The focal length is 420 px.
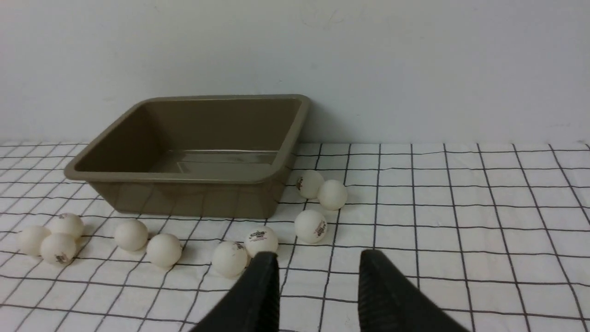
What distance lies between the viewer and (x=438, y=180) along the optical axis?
57.7cm

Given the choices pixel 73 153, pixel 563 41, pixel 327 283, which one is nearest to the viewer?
pixel 327 283

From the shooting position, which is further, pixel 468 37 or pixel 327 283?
pixel 468 37

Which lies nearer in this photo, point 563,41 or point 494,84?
point 563,41

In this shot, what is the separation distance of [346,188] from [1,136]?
0.756 m

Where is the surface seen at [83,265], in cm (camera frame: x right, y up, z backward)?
(-27.9, -11.6, -53.3)

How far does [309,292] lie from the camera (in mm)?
450

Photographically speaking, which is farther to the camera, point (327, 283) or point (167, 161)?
point (167, 161)

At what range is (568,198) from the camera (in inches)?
20.30

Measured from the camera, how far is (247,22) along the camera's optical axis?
0.606m

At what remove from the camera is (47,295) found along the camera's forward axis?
1.639ft

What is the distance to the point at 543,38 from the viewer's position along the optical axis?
531 mm

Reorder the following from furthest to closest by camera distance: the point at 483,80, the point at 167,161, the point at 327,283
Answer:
the point at 167,161
the point at 483,80
the point at 327,283

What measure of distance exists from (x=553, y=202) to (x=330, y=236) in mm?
275

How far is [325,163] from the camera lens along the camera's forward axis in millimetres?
648

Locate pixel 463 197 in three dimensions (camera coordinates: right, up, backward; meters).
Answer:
(0.205, -0.031, -0.541)

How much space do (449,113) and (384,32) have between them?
0.155 m

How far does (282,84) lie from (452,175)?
28.8cm

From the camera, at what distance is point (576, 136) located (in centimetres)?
59.8

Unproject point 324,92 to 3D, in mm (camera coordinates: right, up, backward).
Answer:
(31, 125, -646)

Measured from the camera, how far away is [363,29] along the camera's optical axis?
1.885 ft

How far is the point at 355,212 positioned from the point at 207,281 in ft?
0.663

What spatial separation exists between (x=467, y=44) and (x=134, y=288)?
518 millimetres
